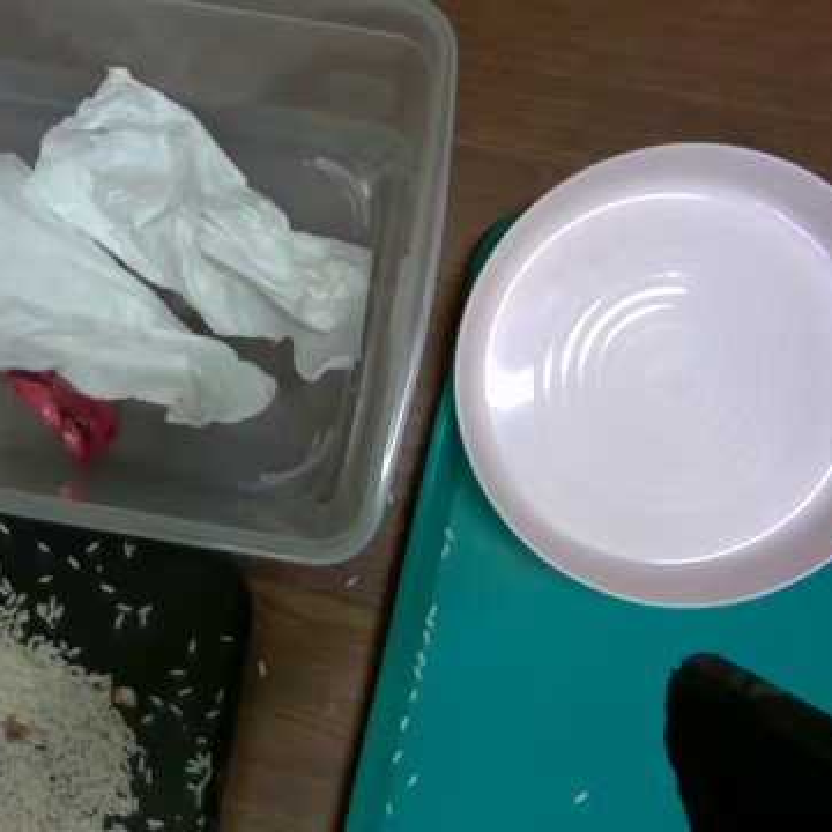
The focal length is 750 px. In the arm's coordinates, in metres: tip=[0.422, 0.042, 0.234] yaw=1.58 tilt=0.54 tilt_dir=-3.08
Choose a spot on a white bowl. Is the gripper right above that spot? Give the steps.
White bowl: at (694, 347)
Where the gripper would land: (323, 567)
Offset right in the image ≈ 0.158 m
Offset up in the image ≈ 0.087 m
Image right, in the arm's axes = (cos(yaw), sin(yaw)) = (cos(1.58), sin(1.58)) = (-0.009, 1.000)
Image up, in the arm's axes = (-sin(yaw), cos(yaw)) = (-1.000, -0.009)
Move = offset right · image right + offset up · image up = 0.158 · (-0.009, 1.000) + 0.087 · (-1.000, -0.009) = (-0.088, 0.157) m
Goal = tip + move = (0.422, 0.042) + (-0.088, 0.157) = (0.334, 0.199) m
Distance to move = √((-0.088)² + 0.157²) = 0.180 m
Lined up (within 0.02 m)? 0.180 ≥ 0.02, so no
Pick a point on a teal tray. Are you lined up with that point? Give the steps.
Teal tray: at (530, 731)
Where the gripper would land: (323, 567)
Offset right in the image ≈ 0.088 m
Offset up in the image ≈ -0.079 m
Image right, in the arm's axes = (cos(yaw), sin(yaw)) = (cos(1.58), sin(1.58)) = (-0.009, 1.000)
Image up, in the arm's axes = (-sin(yaw), cos(yaw)) = (-1.000, -0.009)
Move = offset right · image right + offset up · image up = 0.088 · (-0.009, 1.000) + (-0.079) · (-1.000, -0.009) = (0.078, 0.089) m
Goal = tip + move = (0.422, 0.042) + (0.078, 0.089) = (0.500, 0.131) m
Distance to move = √(0.078² + 0.089²) = 0.118 m
Lined up (within 0.02 m)? 0.118 ≥ 0.02, so no
